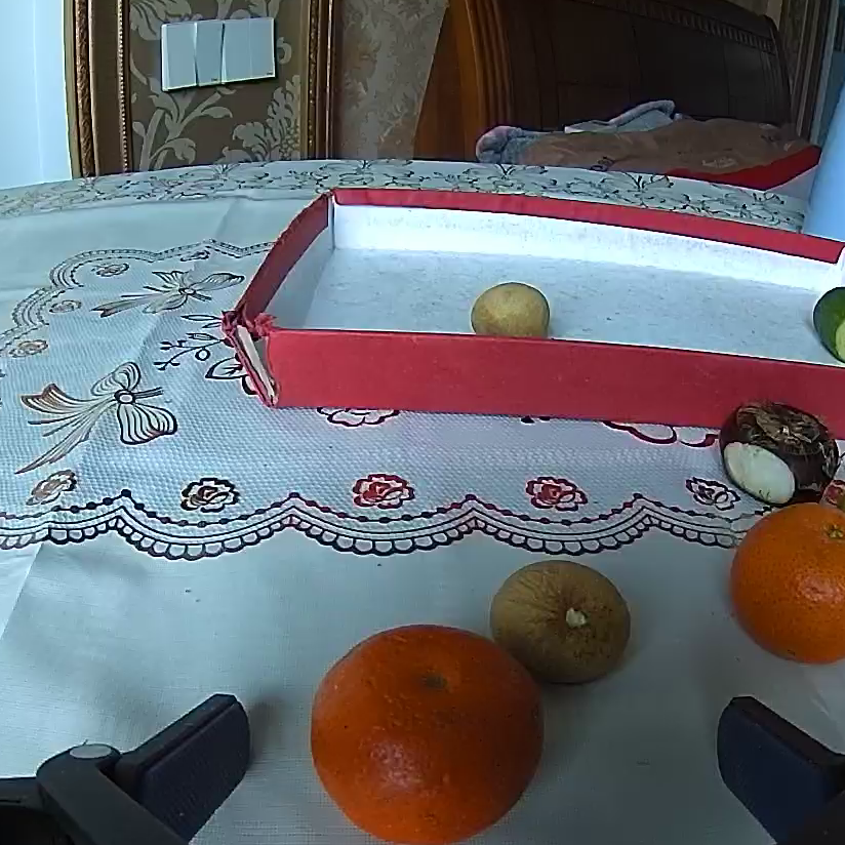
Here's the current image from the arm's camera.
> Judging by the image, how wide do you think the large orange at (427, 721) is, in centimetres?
4.2 cm
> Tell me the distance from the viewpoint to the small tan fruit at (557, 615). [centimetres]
16.6 cm
